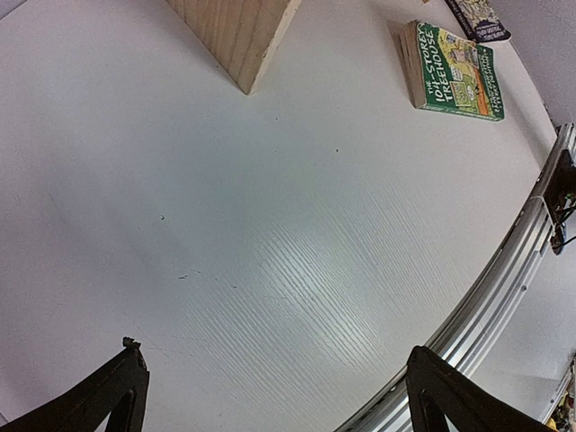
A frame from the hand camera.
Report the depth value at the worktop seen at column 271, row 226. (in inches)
I'd say 12.4 in.
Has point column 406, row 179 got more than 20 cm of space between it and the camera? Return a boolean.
true
